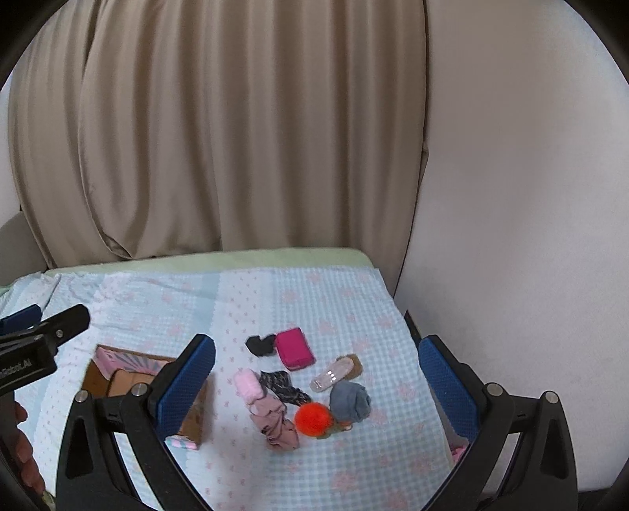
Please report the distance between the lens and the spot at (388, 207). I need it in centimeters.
84.5

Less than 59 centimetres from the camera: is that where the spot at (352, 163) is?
no

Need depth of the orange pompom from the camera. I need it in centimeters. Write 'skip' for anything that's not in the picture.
39.2

